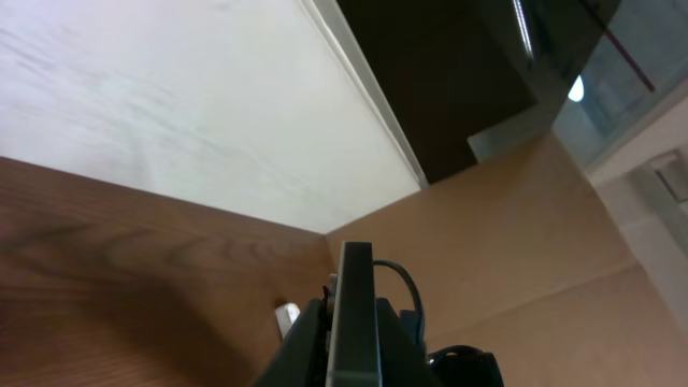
Q1. Is it the surface at (223, 243) or the surface at (344, 332) that's closer to the camera?
A1. surface at (344, 332)

Q2. Is the surface at (564, 26) at a shallower depth than the surface at (535, 228)?
A2. Yes

Q3. Taking 30 inches as the threshold, is the surface at (315, 232) beyond it from the camera?
A3. Yes

Q4. Which one is more in the foreground, the surface at (390, 205) or the surface at (283, 109)?
A4. surface at (283, 109)

